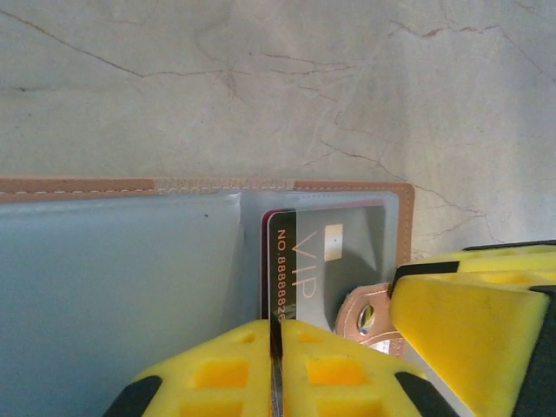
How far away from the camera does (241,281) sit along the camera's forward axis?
101 mm

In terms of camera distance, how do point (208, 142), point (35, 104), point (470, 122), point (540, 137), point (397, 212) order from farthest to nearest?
point (540, 137) → point (470, 122) → point (397, 212) → point (208, 142) → point (35, 104)

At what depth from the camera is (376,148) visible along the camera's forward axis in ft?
0.411

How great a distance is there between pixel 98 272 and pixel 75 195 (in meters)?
0.019

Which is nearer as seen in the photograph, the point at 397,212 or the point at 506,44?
the point at 397,212

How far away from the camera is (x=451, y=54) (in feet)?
0.456

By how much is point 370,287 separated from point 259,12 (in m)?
0.094

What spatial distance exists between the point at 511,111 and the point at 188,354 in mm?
182

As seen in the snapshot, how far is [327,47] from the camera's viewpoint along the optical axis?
0.360 feet

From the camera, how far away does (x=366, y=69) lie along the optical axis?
0.388ft

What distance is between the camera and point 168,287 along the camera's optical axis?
90 millimetres

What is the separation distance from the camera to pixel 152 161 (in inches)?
3.46

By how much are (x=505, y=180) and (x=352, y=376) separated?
0.494ft

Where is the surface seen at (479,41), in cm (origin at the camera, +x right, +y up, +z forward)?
(9.0, 7.3, 14.7)

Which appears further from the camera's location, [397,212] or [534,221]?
[534,221]

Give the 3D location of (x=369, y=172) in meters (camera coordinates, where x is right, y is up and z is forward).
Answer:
(0.035, 0.014, 0.125)

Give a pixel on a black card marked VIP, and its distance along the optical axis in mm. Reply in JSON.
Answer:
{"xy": [334, 256], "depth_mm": 110}

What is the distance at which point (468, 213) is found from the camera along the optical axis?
0.159 metres
